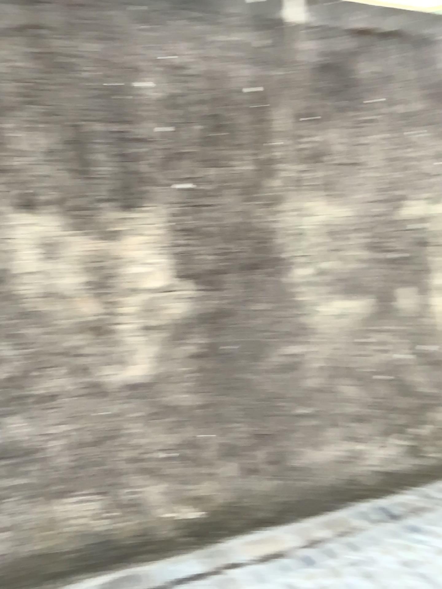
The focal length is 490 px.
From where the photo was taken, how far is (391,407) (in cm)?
271

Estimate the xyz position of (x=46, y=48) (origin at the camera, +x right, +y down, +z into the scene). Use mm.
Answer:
(-697, -970, 1959)

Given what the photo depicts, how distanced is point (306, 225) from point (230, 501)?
137cm

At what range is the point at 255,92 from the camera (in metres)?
2.35

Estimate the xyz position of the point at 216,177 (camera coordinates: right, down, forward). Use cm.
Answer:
(-3, -53, 227)

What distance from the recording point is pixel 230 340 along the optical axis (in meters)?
2.29

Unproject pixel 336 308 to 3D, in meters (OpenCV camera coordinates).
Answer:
(0.59, 0.08, 2.54)

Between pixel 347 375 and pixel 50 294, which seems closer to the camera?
pixel 50 294

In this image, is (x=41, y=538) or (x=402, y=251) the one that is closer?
(x=41, y=538)

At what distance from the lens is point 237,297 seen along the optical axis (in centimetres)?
231

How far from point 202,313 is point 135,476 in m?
0.76

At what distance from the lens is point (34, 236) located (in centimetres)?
194

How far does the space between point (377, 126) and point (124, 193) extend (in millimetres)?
1447

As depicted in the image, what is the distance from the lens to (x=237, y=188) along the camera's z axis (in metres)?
2.31

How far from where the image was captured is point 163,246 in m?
2.16

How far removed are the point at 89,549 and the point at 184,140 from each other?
1.78 meters

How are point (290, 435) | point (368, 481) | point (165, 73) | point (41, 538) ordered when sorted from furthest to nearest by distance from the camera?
point (368, 481)
point (290, 435)
point (165, 73)
point (41, 538)

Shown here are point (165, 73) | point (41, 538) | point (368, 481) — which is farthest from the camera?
point (368, 481)

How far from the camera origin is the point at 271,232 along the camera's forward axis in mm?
2385

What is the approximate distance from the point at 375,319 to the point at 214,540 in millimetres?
1364

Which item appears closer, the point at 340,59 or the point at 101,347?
the point at 101,347

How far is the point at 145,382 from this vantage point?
212cm

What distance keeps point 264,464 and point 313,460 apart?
279 millimetres
